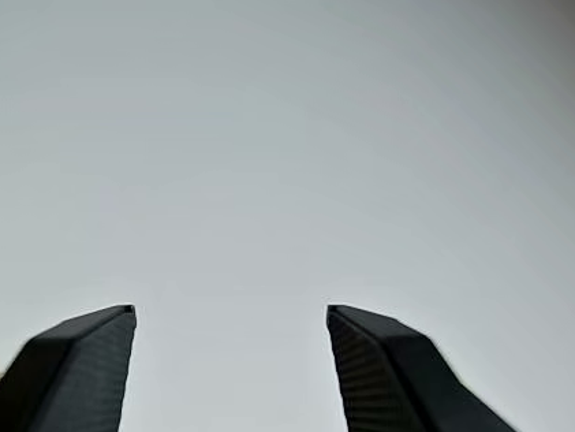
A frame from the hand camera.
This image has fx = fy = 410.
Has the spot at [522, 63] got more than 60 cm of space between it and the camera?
yes

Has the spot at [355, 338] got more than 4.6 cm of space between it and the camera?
yes

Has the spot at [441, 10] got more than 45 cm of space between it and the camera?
yes

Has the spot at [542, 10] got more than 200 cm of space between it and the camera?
no

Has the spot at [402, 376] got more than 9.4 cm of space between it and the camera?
no

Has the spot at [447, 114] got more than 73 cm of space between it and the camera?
yes

